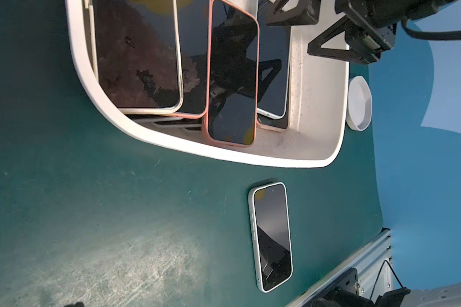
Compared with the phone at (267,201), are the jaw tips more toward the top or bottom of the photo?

bottom

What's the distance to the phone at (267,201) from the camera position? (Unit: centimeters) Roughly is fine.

36 centimeters

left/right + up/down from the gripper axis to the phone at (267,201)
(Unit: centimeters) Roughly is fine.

right: 10 centimeters, down: 11 centimeters

